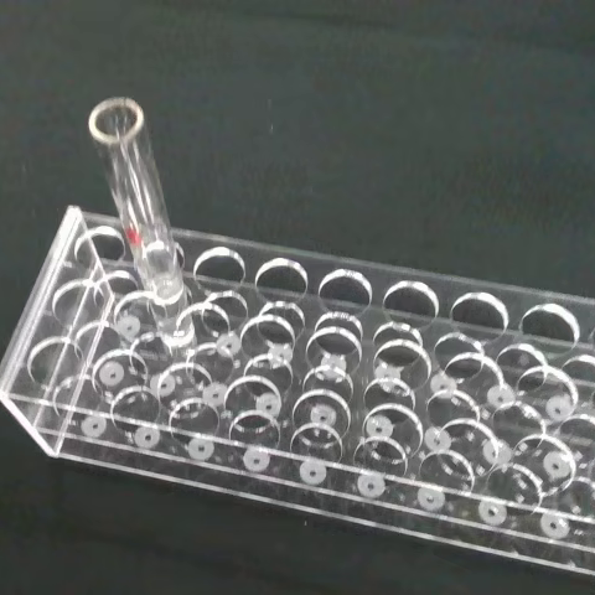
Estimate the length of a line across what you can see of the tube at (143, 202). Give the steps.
True span: about 1.5 cm
Edge pixels: (117, 209), (162, 198)
Span in the image = sqrt((162 - 117)^2 + (209 - 198)^2) = 46 px
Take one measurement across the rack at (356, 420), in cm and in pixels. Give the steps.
True span: about 10.4 cm
Edge pixels: (304, 509), (359, 263)
Span in the image = sqrt((359 - 304)^2 + (509 - 263)^2) = 252 px
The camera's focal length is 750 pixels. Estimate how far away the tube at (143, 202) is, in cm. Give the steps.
Depth = focal length * true span / span in the image = 750 * 1.5 / 46 = 24.5 cm
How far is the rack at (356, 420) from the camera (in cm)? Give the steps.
Depth = focal length * true span / span in the image = 750 * 10.4 / 252 = 31.0 cm
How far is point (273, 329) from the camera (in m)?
0.34
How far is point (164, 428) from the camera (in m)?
0.32
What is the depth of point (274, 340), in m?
0.34
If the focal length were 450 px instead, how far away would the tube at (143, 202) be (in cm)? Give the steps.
Depth = focal length * true span / span in the image = 450 * 1.5 / 46 = 14.7 cm
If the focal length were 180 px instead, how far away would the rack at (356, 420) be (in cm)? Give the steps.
Depth = focal length * true span / span in the image = 180 * 10.4 / 252 = 7.4 cm
